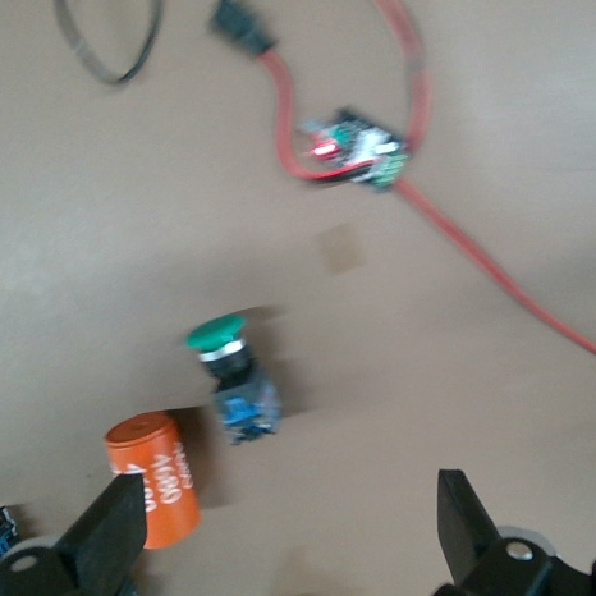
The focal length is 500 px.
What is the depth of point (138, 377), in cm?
35.1
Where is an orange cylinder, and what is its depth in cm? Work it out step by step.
Position in the image: (155, 478)
Edges: (136, 416), (171, 543)
Size in the image = sqrt((171 - 136)**2 + (543 - 416)**2) = 132 px
Physical size ~ 8.8 cm
Depth = focal length * physical size / size in the image = 500 * 8.8 / 132 = 33.3 cm
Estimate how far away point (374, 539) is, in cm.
36.4
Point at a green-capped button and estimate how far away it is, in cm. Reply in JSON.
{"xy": [229, 368], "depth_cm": 31.0}
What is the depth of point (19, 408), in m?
0.360
